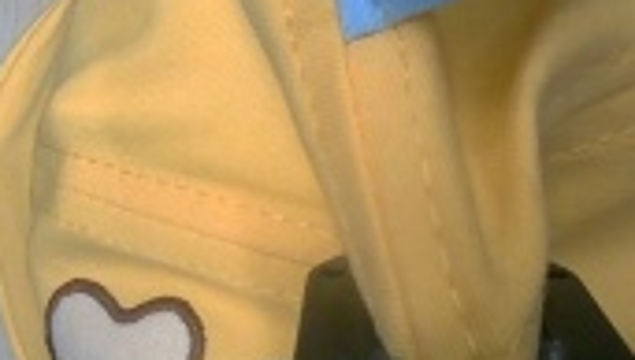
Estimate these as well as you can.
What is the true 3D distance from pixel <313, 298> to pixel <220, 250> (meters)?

0.032

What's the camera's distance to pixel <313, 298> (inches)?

3.8

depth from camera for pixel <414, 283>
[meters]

0.083

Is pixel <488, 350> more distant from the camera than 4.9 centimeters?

yes

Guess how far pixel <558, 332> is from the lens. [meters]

0.087

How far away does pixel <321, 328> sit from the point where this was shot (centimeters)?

8.8

